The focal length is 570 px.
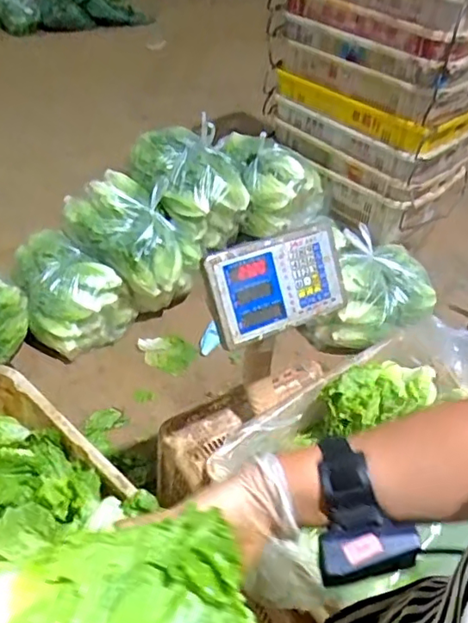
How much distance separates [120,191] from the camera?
5.748 feet

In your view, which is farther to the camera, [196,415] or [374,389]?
[196,415]

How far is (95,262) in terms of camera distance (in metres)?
1.71

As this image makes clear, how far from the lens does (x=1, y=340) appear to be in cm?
164.9

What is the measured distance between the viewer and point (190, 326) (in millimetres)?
1941

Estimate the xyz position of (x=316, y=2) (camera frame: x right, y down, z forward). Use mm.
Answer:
(243, -900, 1686)

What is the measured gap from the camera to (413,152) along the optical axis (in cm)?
179.6

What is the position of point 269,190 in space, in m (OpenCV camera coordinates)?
(0.118, -0.397, 1.885)

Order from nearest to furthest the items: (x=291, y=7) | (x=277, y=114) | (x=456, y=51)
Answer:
(x=456, y=51) → (x=291, y=7) → (x=277, y=114)

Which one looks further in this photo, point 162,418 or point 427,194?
point 427,194

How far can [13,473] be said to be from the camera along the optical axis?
0.95 metres

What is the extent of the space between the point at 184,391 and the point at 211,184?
25.12 inches

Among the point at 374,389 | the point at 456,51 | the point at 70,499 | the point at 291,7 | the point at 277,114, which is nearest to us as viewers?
the point at 374,389

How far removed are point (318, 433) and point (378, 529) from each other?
19.14 inches

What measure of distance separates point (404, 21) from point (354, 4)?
15.2 centimetres

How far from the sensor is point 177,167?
70.46 inches

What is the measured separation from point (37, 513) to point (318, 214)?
1479 mm

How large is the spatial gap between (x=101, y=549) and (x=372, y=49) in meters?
1.71

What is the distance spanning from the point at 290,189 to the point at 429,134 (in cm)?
46.0

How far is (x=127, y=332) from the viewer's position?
1.83 metres

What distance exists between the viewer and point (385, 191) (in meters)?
1.91

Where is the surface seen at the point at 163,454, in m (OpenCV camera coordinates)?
(-0.138, 0.283, 1.109)
